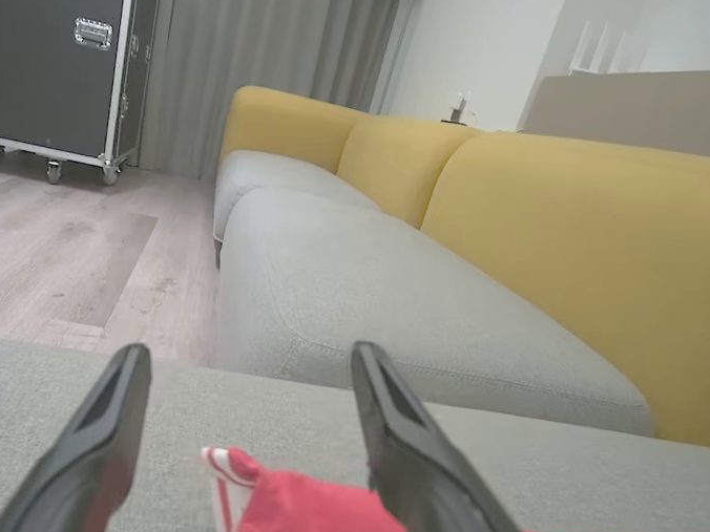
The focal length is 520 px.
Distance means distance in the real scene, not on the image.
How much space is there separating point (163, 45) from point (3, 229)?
7.113 feet

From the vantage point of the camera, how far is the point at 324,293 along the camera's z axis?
2.393 ft

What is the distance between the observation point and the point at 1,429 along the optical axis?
0.24m

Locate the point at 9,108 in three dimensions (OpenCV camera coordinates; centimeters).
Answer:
(-156.7, -74.3, 215.1)

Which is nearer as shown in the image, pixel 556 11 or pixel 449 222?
pixel 449 222

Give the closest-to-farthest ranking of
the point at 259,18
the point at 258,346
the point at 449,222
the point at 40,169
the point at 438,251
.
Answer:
the point at 258,346 → the point at 438,251 → the point at 449,222 → the point at 40,169 → the point at 259,18

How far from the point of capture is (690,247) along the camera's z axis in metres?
0.86

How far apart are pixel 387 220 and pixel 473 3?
1.52 metres

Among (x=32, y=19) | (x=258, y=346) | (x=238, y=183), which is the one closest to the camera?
(x=258, y=346)

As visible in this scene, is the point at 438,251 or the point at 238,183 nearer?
the point at 438,251

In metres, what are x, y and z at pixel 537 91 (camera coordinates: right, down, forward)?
(0.601, -0.587, 1.955)

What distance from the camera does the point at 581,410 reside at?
2.320ft

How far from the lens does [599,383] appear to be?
75.2cm

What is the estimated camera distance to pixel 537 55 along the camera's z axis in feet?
6.42

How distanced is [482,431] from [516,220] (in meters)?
0.93

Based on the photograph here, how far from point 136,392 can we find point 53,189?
8.295 feet

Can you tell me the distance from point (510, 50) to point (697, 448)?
6.113ft

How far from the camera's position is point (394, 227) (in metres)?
1.43

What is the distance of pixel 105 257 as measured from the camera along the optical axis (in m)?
1.58

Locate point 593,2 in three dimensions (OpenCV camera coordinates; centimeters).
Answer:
(75.7, -85.0, 190.8)

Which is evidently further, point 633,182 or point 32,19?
point 32,19

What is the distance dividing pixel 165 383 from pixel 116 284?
1.18m

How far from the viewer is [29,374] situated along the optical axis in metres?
0.31
